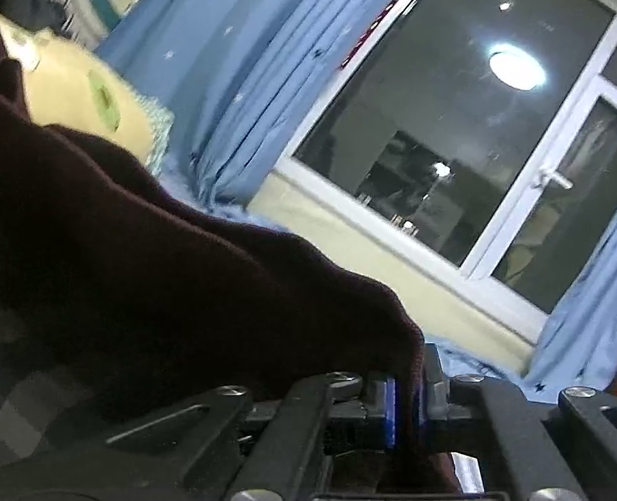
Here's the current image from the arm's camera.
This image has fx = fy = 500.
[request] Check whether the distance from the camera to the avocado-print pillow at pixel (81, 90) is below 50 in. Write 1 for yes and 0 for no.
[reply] 1
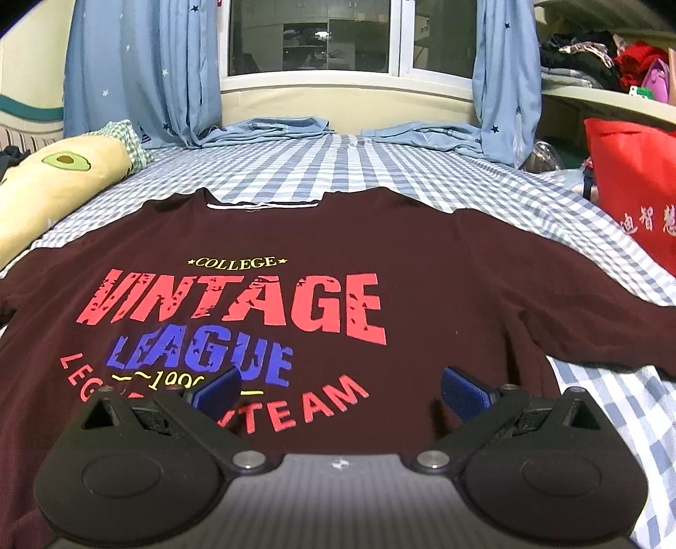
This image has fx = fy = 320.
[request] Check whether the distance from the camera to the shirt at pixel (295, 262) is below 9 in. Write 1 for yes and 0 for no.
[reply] 0
